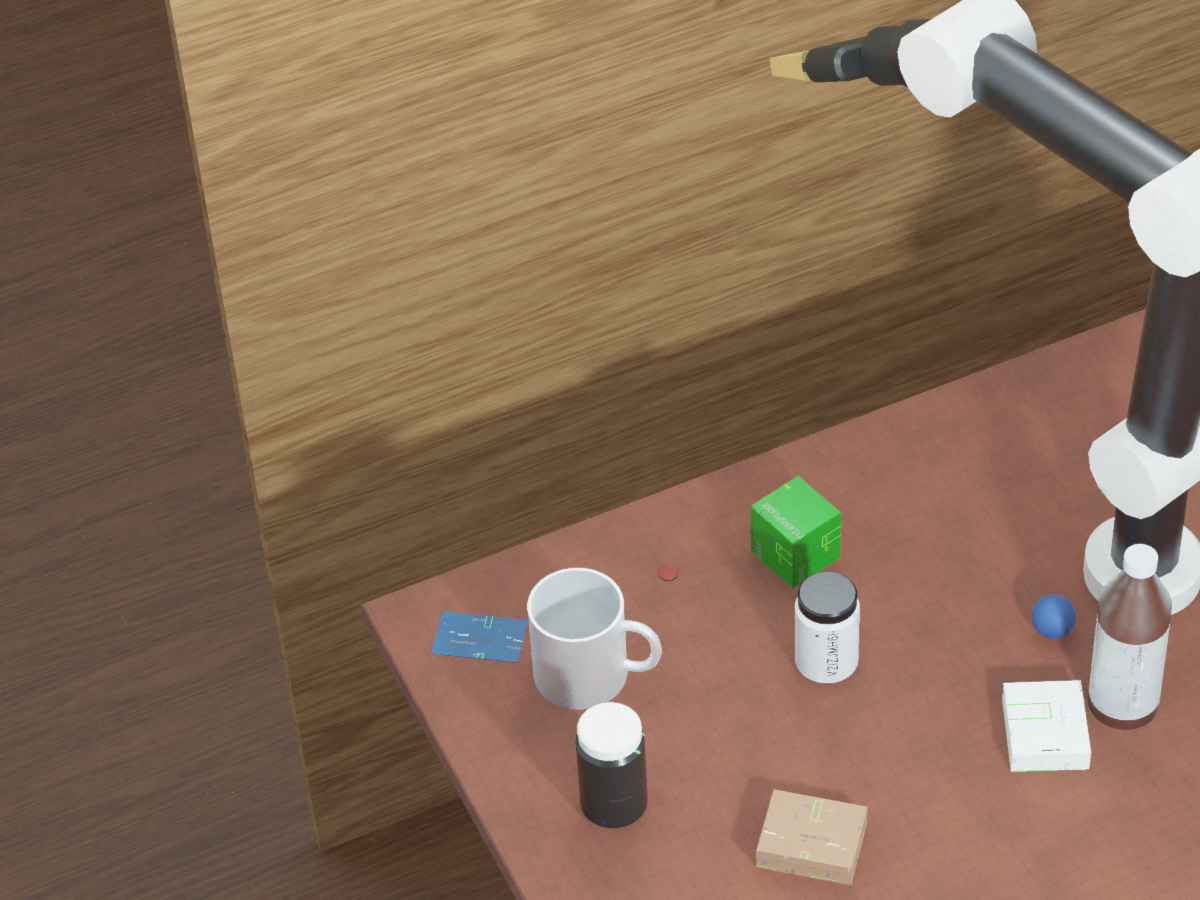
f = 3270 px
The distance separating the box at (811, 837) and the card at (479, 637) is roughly 0.41 m.
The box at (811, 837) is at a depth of 2.98 m.
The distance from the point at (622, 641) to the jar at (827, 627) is 0.20 m.
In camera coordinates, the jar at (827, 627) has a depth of 3.08 m.
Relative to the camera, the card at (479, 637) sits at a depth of 3.20 m.
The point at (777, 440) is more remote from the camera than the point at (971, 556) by 0.61 m.
